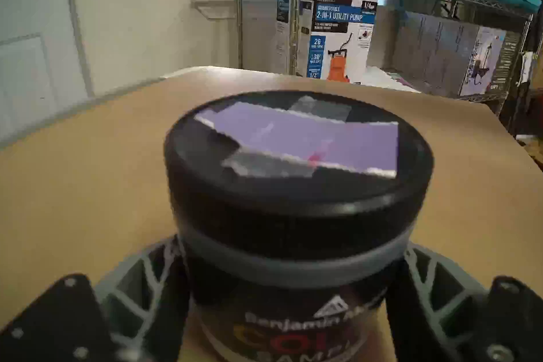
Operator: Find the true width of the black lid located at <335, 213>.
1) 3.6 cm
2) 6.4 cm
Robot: 2
